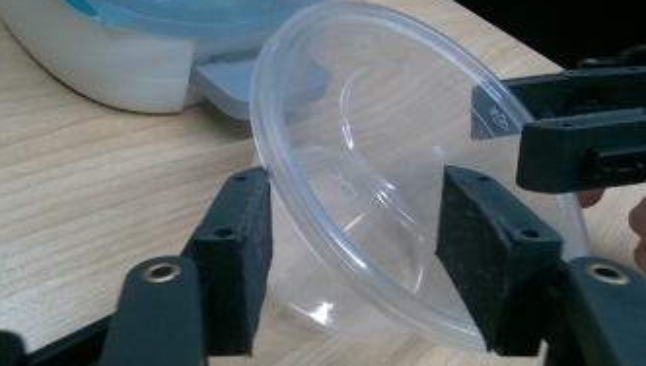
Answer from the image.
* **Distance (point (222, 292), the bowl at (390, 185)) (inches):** 5.1
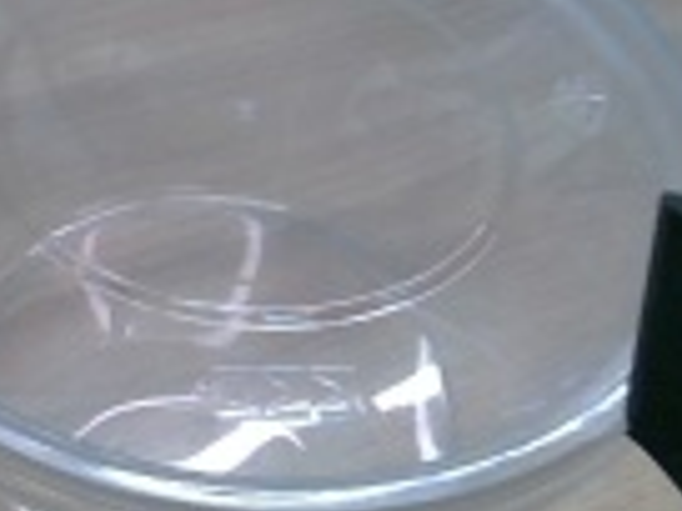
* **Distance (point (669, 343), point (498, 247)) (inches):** 3.5
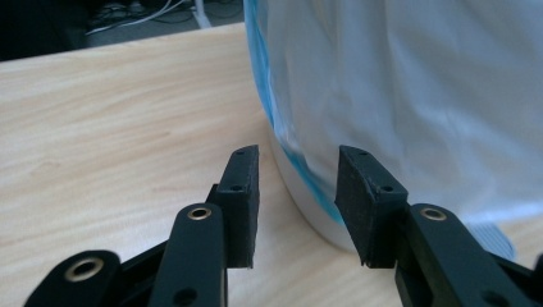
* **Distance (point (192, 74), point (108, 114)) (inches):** 3.8
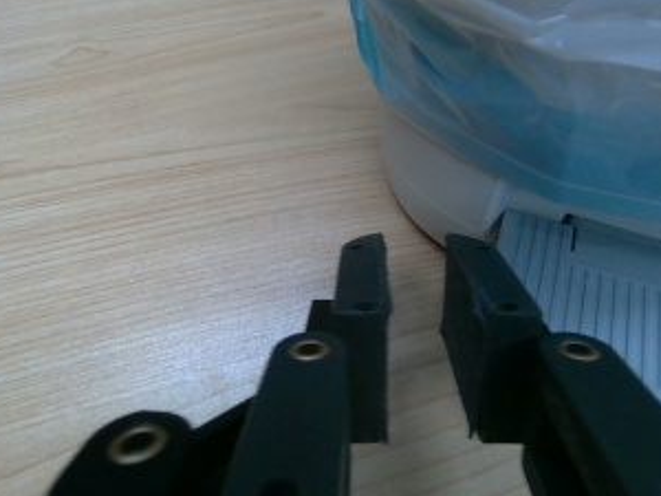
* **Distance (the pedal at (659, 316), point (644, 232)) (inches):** 0.7
